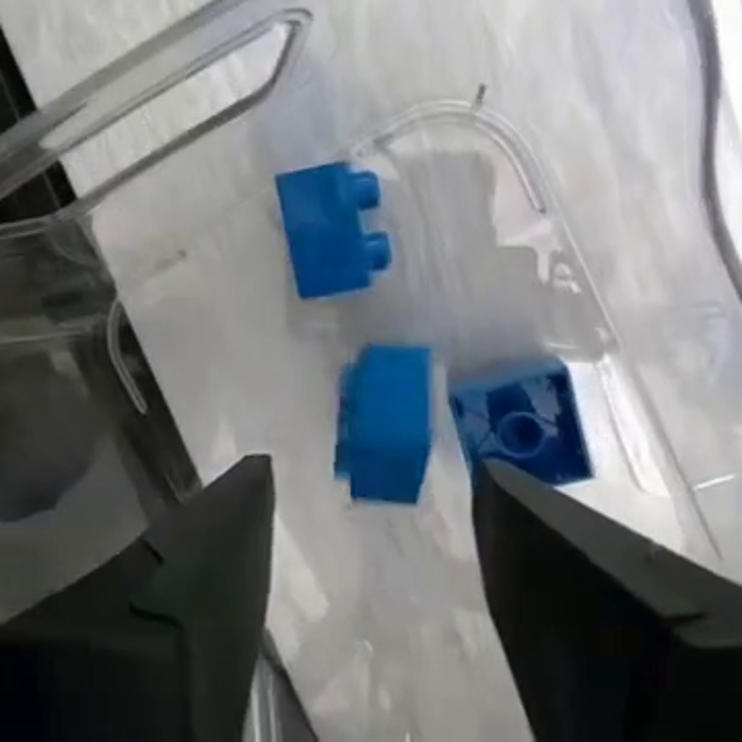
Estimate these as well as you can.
The gap from the gripper tips to the small square blue brick seen at (384,431) is around 62 mm.
